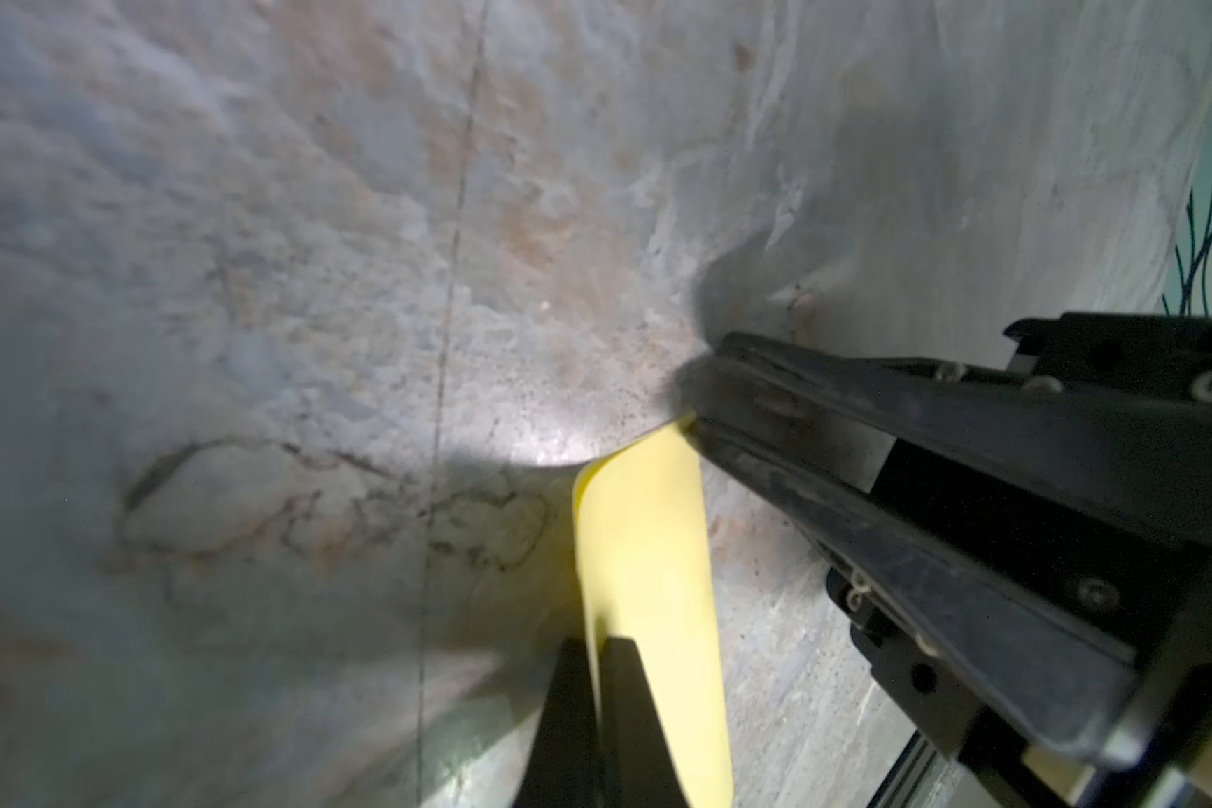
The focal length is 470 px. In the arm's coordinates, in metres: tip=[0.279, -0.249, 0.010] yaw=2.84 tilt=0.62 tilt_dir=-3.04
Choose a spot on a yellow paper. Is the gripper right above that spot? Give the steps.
Yellow paper: pixel (640, 526)
Going straight down, the gripper lands at: (584, 645)
Error right in the picture: about 0.013 m
Error up in the picture: about 0.023 m
Picture right, in the arm's axes = (cos(yaw), sin(yaw)) = (cos(2.84), sin(2.84)) = (-0.955, 0.297)
Picture up, in the arm's axes = (-sin(yaw), cos(yaw)) = (-0.297, -0.955)
Move = error right * picture right + error up * picture up = 0.013 * (-0.955, 0.297) + 0.023 * (-0.297, -0.955) = (-0.019, -0.018) m
Goal = tip + move = (0.279, -0.249) + (-0.019, -0.018) = (0.260, -0.267) m
Length of the move = sqrt((-0.019)^2 + (-0.018)^2) = 0.026 m
Lined up (within 0.02 m)? 0.026 >= 0.02, so no
